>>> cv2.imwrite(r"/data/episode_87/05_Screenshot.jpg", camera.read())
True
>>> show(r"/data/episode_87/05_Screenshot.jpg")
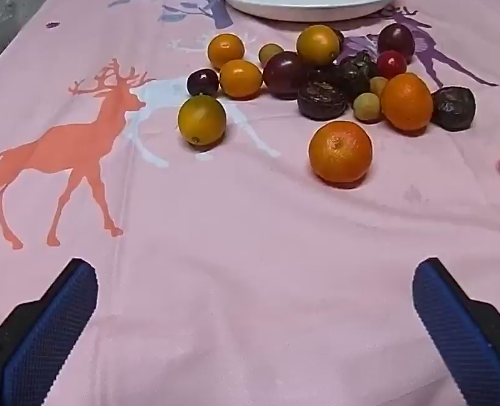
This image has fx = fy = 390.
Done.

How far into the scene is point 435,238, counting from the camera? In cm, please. 21.3 centimeters
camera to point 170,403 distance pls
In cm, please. 16.1 centimeters
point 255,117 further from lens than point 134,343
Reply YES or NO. YES
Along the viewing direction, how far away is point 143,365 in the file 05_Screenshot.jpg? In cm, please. 17.6 centimeters
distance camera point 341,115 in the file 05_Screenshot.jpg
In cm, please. 30.8 centimeters
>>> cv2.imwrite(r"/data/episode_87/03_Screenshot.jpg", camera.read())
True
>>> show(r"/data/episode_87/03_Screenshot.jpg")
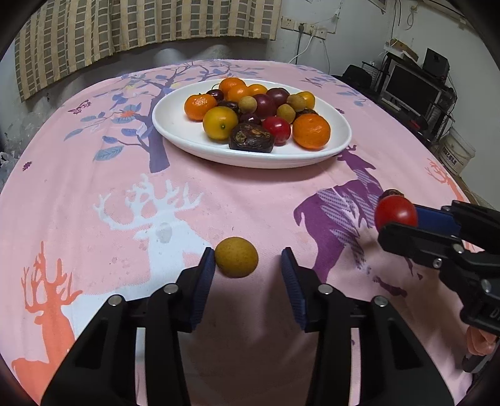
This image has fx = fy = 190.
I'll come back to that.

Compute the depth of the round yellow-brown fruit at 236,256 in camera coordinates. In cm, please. 11.1 centimeters
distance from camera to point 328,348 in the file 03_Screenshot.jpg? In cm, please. 4.5 centimeters
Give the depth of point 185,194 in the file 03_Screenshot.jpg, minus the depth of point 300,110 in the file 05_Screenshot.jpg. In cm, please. -15.1 centimeters
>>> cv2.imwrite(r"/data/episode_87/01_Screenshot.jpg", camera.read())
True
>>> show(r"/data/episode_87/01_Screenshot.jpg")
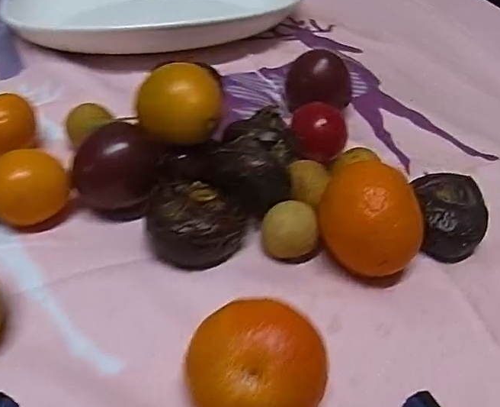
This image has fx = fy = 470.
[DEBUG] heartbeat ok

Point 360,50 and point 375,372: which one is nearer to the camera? point 375,372
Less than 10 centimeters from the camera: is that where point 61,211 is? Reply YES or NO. NO
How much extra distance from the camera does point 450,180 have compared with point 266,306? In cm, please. 7.1 centimeters
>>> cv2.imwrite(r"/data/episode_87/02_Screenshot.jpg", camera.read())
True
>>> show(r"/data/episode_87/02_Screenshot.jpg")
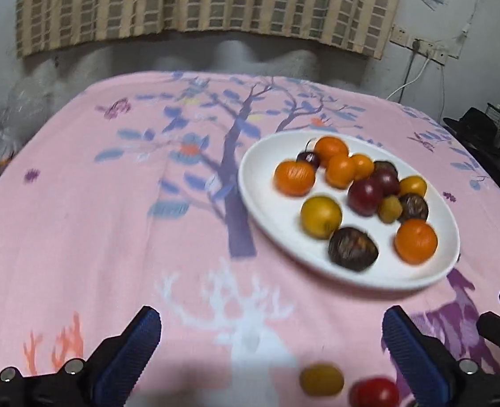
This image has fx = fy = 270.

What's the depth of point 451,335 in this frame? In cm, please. 17.7 centimeters
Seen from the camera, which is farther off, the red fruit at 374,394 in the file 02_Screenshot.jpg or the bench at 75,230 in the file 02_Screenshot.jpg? the bench
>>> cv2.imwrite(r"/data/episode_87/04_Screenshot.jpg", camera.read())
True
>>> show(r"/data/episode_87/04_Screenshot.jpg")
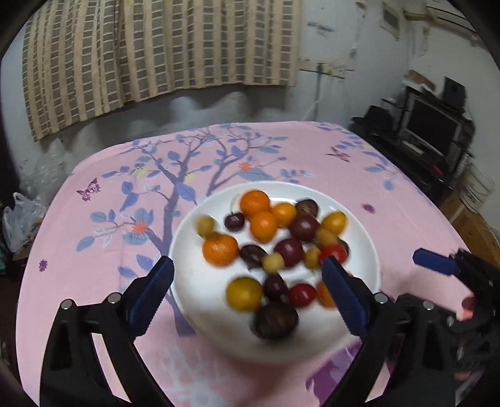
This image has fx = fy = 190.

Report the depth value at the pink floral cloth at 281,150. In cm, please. 44.3 centimeters
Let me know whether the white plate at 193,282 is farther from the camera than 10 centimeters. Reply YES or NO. YES
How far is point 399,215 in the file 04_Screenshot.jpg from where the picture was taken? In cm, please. 28.8 centimeters
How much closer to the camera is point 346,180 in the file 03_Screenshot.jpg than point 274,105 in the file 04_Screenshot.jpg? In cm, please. 74.6 centimeters
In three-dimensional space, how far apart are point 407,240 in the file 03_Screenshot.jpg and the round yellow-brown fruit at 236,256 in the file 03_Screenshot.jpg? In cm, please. 9.8 centimeters
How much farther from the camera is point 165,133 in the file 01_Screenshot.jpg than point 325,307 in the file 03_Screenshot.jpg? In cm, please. 12.4 centimeters
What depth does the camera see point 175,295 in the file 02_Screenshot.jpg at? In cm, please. 19.2 centimeters
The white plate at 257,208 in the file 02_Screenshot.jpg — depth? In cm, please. 23.2 centimeters
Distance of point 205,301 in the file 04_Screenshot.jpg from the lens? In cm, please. 18.5 centimeters
